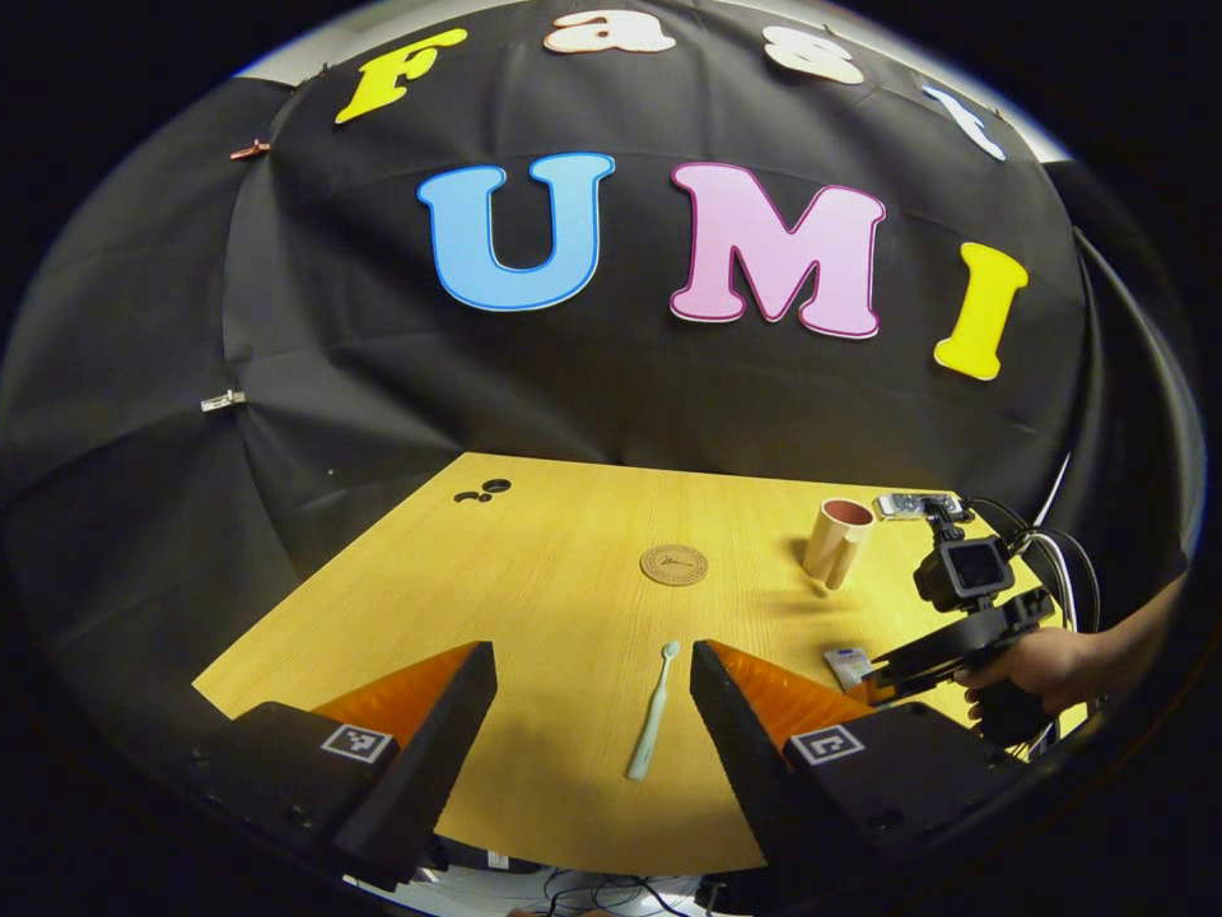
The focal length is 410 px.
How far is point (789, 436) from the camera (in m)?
0.666
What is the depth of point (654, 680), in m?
0.320
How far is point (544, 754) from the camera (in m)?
0.239
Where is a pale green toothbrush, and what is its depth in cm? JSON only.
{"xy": [654, 716], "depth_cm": 27.6}
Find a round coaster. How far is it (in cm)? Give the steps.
Location: (674, 564)
Opposite edges: (640, 565), (708, 565)
Span in pixels = 708 - 640 = 68 px
True span: about 8.7 cm
Distance = focal length * true span / span in pixels = 410 * 8.7 / 68 = 52.5 cm
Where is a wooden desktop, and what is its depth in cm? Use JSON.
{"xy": [545, 561], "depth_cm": 50.4}
